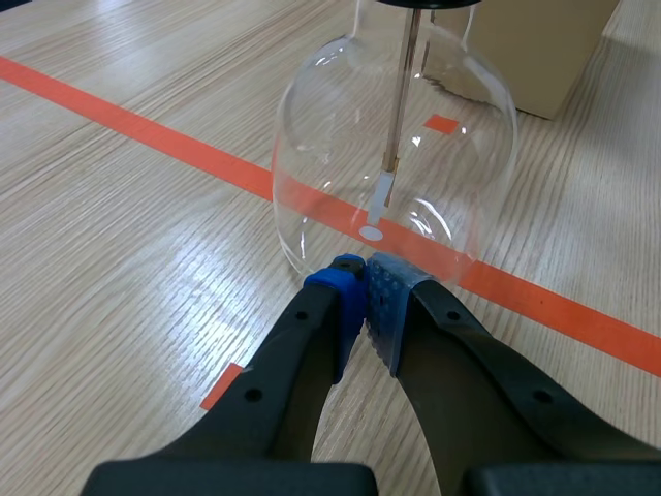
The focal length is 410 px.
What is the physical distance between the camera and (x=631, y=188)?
23.6 cm

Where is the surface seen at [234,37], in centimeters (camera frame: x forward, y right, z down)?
(33.4, -8.2, -18.1)

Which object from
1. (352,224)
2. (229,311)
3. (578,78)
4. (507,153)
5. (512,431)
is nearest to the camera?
(512,431)

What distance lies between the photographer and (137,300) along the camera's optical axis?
0.176m

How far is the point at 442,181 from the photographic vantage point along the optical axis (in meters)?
0.233

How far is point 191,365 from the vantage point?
159mm

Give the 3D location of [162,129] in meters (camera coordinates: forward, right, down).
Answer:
(0.252, -0.107, -0.079)

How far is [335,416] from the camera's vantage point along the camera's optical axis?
5.86 inches

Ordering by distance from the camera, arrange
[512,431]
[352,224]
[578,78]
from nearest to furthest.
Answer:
1. [512,431]
2. [352,224]
3. [578,78]

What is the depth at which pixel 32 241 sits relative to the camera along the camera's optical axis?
7.64 inches

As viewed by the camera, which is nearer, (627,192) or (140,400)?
(140,400)

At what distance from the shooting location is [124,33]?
13.08 inches

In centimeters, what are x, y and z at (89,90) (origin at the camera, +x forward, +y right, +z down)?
(27.7, -16.8, -11.4)

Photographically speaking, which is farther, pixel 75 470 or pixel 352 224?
pixel 352 224

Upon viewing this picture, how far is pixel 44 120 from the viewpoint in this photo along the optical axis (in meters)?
0.254

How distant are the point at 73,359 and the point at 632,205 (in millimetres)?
289

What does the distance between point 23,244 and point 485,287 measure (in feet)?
0.724

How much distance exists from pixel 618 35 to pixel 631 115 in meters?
0.140

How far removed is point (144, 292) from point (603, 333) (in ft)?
0.662

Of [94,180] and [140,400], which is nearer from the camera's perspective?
[140,400]

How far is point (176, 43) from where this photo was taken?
324mm

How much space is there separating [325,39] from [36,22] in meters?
0.245

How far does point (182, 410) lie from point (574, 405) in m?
0.128
